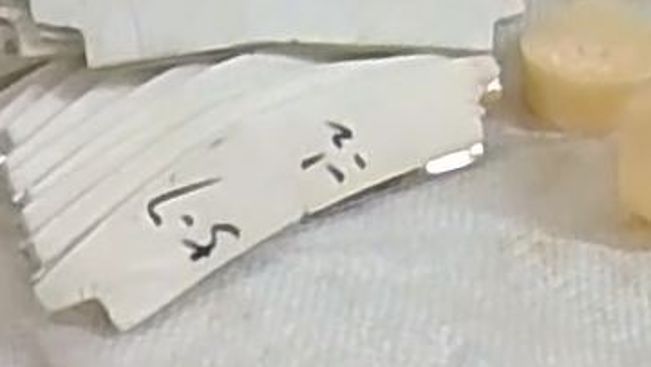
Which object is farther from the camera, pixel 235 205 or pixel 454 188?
pixel 454 188

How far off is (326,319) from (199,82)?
0.09 m

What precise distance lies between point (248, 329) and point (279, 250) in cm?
3.2

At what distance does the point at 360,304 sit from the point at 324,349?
0.02 m

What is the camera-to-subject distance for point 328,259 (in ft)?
1.16

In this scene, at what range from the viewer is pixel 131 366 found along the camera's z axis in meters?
0.33

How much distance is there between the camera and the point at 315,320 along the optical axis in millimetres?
335

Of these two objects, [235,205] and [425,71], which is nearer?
[235,205]

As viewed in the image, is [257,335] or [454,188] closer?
[257,335]

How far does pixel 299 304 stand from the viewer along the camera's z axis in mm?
340

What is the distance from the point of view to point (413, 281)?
1.143ft

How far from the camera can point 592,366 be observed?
0.32m

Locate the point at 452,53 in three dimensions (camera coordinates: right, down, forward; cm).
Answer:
(4.2, -4.3, 38.4)

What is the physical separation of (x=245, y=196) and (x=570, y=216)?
101mm

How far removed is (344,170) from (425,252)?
0.04 m

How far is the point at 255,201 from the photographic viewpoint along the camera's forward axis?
34.6 cm

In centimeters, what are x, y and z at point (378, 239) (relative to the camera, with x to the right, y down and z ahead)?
(1.6, 1.7, 36.1)

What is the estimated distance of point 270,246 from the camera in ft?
1.16

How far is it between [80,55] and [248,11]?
0.186 ft

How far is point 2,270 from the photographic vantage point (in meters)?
0.36

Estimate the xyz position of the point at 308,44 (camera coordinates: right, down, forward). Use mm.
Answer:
(-6, -45, 380)
